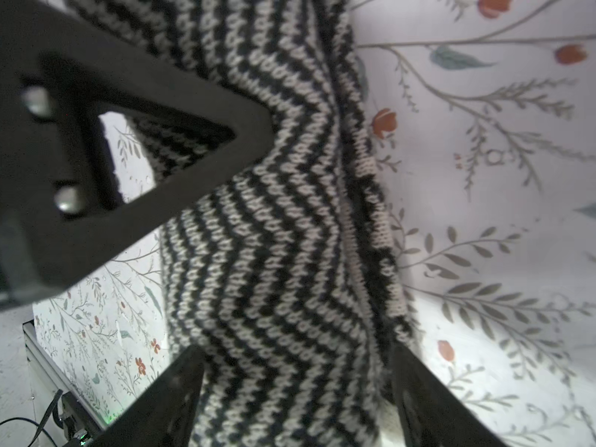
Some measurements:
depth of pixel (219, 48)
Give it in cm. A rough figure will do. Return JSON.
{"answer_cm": 8}
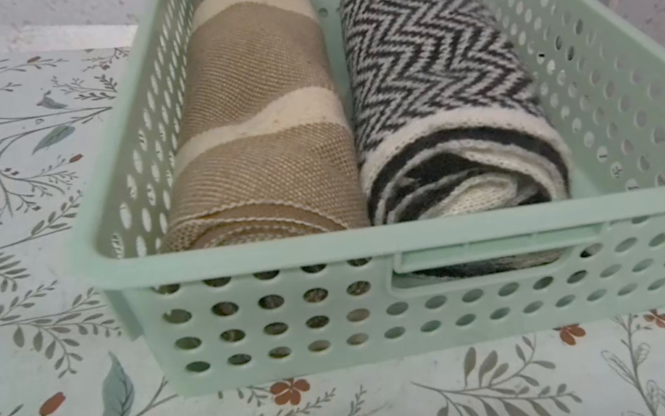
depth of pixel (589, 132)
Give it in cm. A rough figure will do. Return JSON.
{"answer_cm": 28}
